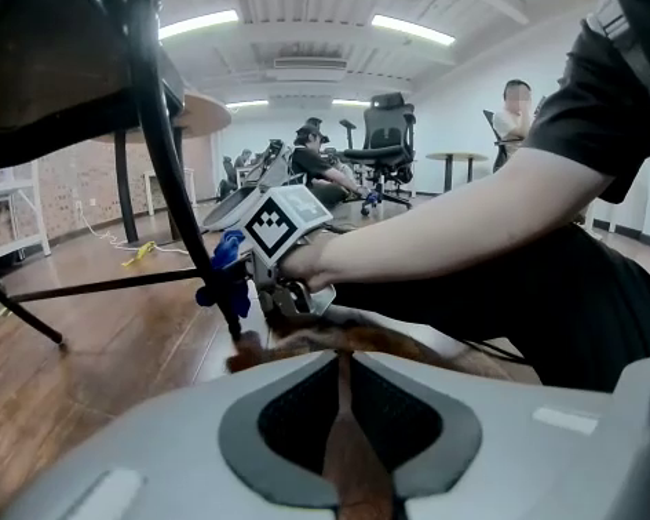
The real-world distance between point (459, 141) and point (215, 224) is approximately 407.1 cm.
The depth of point (215, 224) is 129.2 cm.
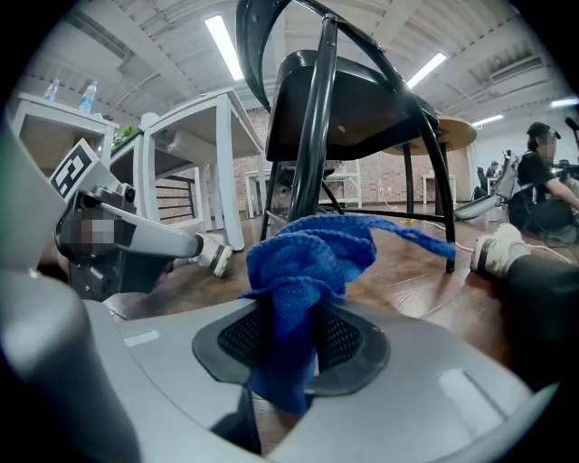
The real-world distance between point (222, 309) and point (249, 202) is approximately 229.4 cm.
The depth of point (222, 309) is 6.3 cm.
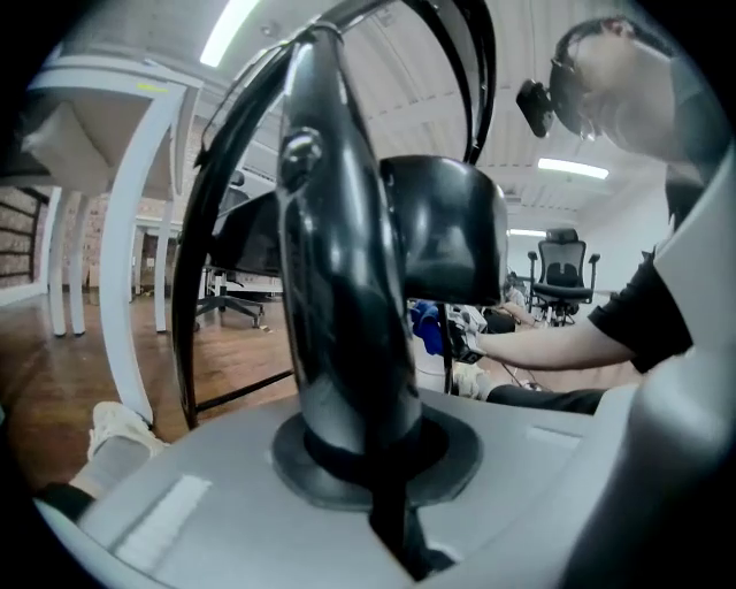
The real-world distance between point (473, 375) and point (239, 371) is approximately 81.7 cm.
The depth of point (267, 314) is 139.6 cm.
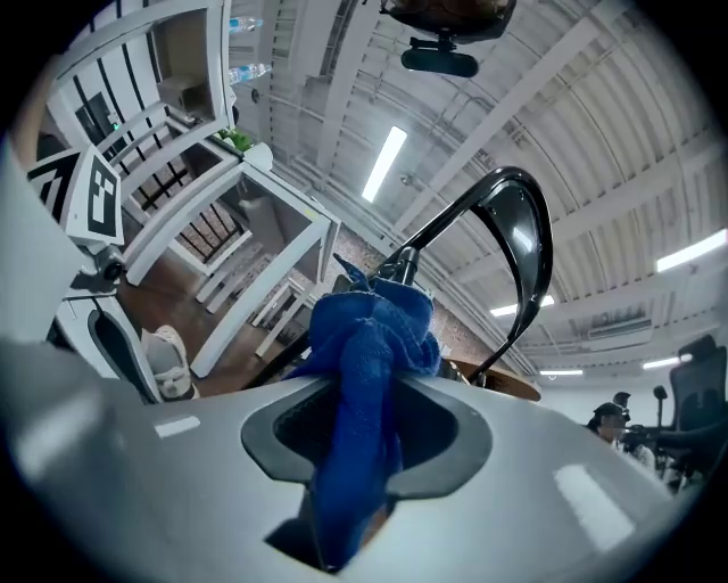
The real-world distance between point (396, 227) and point (346, 174) is approximately 147.2 cm.
The depth of point (323, 162) is 291.6 cm.
